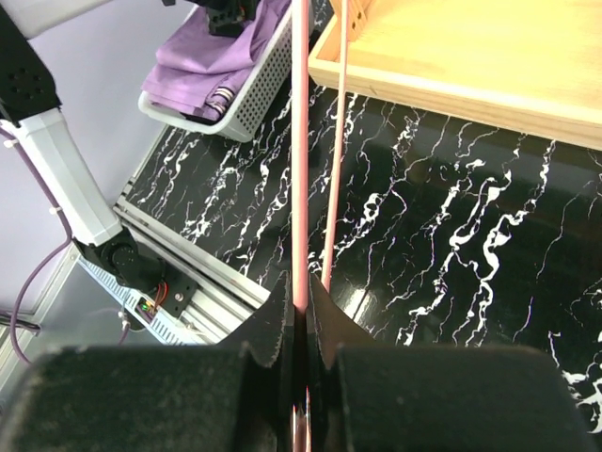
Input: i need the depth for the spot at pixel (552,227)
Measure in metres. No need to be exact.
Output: 0.43 meters.
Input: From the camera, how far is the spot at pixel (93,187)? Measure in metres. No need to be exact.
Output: 0.52 meters.
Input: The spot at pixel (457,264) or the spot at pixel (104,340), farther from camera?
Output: The spot at pixel (104,340).
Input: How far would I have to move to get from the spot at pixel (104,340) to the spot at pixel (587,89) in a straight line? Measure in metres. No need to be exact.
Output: 0.86 meters.
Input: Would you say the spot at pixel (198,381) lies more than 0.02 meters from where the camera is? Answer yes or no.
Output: Yes.
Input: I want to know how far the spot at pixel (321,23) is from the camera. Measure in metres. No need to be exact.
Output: 0.70 meters.
